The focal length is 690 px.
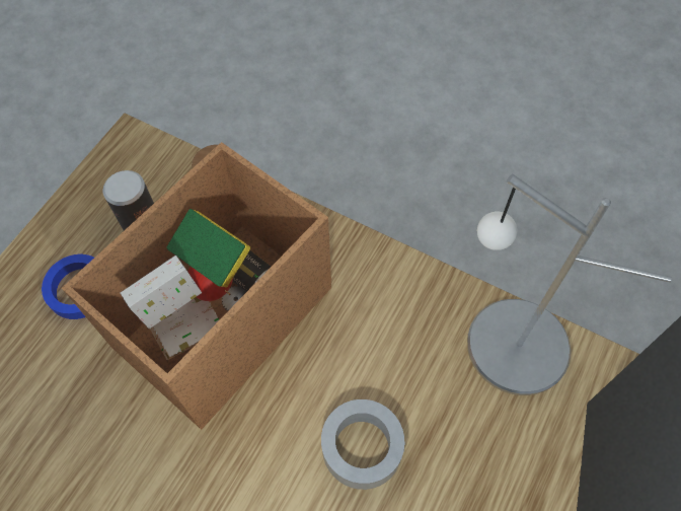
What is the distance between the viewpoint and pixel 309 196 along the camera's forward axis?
6.648 ft

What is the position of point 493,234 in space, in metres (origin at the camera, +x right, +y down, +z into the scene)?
(0.177, -0.024, 0.815)

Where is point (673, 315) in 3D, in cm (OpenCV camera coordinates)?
(85.9, 15.6, 184.2)

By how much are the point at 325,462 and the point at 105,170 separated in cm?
65.5

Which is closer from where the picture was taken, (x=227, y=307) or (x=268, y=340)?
(x=268, y=340)

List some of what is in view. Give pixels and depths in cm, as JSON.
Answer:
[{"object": "can", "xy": [127, 197], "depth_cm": 106.1}, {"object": "sponge", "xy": [208, 247], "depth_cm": 94.5}, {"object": "ball", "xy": [497, 231], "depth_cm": 81.3}]

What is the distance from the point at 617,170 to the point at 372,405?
1.392m

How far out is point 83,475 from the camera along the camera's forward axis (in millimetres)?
983

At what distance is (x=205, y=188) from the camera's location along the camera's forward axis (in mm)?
1006

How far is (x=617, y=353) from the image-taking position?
1066 mm

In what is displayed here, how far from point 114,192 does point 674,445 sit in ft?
2.717

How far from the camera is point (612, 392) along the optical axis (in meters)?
0.810

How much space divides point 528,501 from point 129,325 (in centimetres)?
63.4

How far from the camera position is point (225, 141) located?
6.969 ft

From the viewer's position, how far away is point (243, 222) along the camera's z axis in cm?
115.1

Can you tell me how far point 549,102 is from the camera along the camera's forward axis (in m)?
2.178

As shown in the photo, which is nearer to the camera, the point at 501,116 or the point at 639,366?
the point at 639,366

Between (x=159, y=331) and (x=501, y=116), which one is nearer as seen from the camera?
(x=159, y=331)
